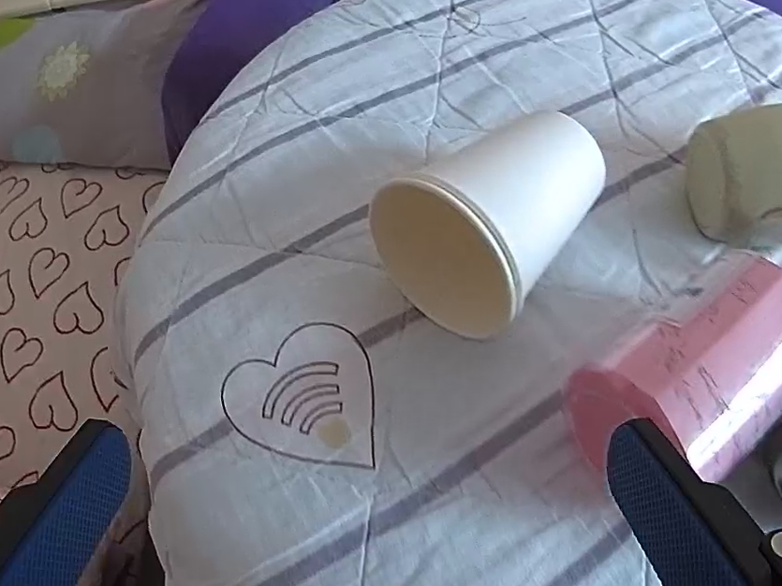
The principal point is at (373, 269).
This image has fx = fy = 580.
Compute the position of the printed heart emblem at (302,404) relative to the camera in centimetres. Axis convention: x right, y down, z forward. -2.5, 6.0, 23.0
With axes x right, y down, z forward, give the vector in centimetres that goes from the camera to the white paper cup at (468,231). 3.7, -0.9, 20.1
